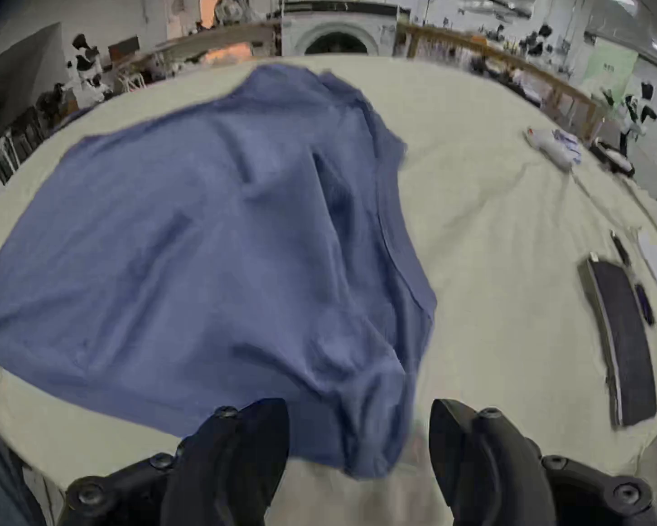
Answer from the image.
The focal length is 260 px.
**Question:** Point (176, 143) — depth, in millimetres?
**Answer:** 301

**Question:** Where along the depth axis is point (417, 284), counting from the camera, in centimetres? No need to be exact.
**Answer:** 16

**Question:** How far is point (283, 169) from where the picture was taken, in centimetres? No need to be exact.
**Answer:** 23

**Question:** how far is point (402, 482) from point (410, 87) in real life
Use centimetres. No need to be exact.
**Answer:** 62

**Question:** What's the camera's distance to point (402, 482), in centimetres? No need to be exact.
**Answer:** 9

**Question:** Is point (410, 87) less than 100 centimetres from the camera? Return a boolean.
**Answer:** True

